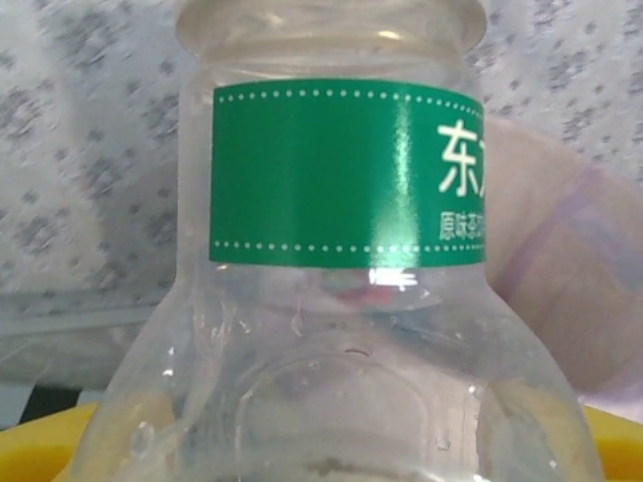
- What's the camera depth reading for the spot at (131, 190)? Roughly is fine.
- around 0.49 m
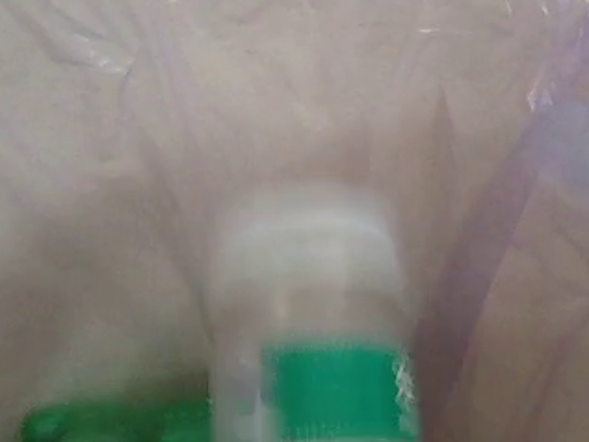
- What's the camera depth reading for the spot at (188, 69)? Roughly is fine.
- around 0.22 m
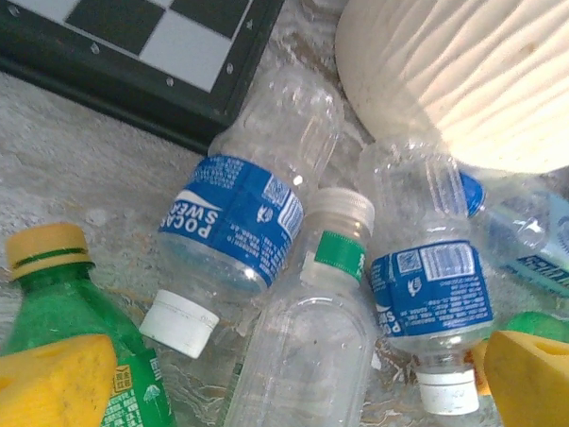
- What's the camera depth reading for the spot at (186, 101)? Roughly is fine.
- around 0.20 m
